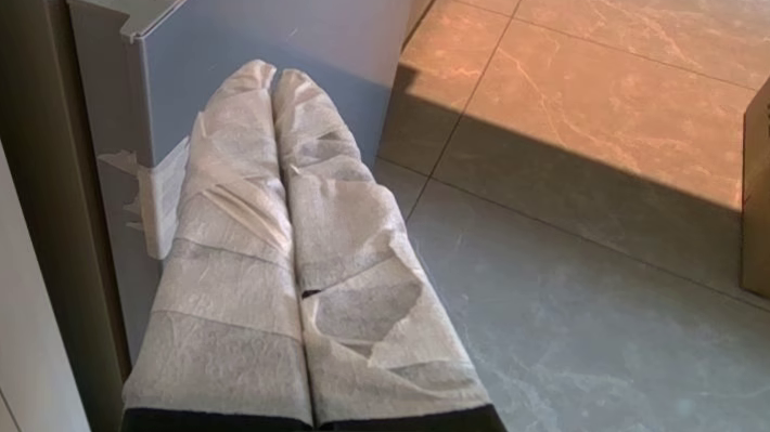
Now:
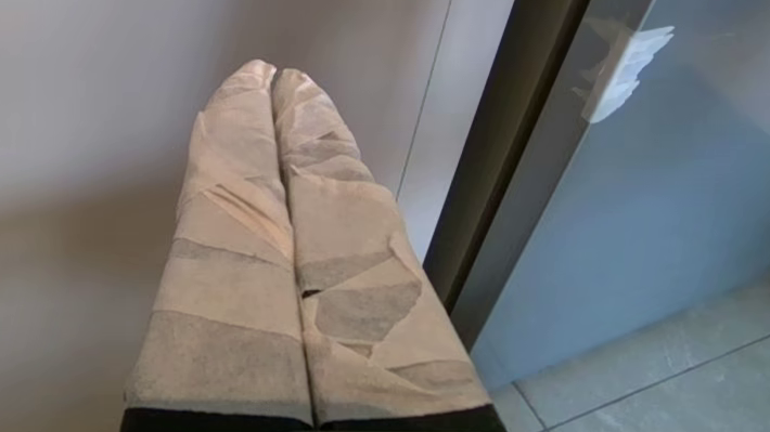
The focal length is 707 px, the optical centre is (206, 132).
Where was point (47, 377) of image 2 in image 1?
out of view
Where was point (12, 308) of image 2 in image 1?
out of view
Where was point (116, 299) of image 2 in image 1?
out of view
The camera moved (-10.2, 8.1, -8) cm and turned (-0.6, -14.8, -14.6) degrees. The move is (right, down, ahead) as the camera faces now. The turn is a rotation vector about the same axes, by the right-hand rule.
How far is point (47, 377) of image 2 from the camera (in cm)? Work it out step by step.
In image 1: out of view, so can't triangulate
Depth by eye ≈ 68.9 cm
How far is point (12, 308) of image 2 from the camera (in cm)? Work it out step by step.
In image 1: out of view, so can't triangulate
Depth by eye ≈ 58.5 cm
